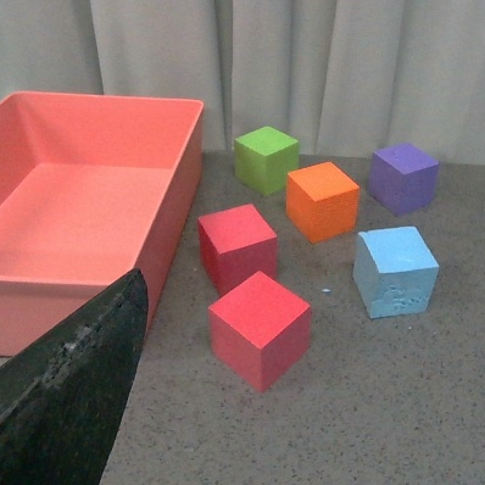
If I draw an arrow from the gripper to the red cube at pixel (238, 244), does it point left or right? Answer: left
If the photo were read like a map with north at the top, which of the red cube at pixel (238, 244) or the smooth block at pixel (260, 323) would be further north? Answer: the red cube
